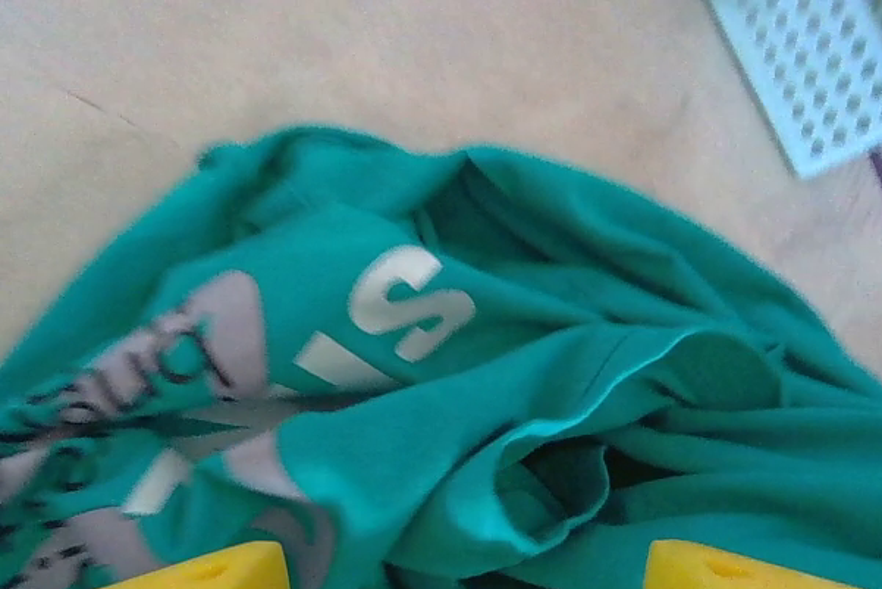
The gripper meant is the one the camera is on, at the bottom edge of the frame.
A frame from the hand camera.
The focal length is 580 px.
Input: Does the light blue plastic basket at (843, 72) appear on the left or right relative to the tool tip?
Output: right
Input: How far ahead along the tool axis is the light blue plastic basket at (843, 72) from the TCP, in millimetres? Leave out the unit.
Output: 349
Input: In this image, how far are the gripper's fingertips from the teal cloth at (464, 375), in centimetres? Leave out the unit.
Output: 5.3
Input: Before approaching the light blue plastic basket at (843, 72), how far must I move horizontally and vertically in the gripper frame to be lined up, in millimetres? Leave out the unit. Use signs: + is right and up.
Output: 251, 74
